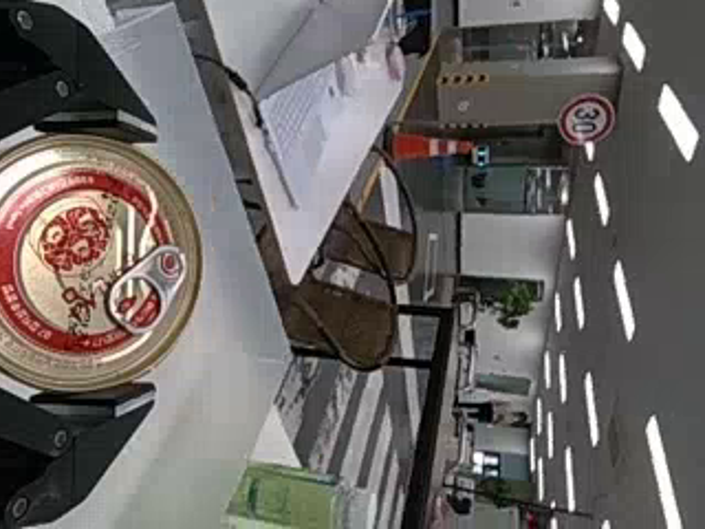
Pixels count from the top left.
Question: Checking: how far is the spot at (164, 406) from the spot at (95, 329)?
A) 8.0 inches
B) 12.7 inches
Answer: B

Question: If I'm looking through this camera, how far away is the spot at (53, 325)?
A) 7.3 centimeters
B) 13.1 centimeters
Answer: B

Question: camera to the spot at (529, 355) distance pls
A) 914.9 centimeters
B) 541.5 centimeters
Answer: A

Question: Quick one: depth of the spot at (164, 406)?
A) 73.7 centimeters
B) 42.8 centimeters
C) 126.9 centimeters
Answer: B

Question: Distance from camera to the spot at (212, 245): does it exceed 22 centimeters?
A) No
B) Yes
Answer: B

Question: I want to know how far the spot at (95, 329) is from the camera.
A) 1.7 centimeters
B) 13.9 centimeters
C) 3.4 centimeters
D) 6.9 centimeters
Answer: B

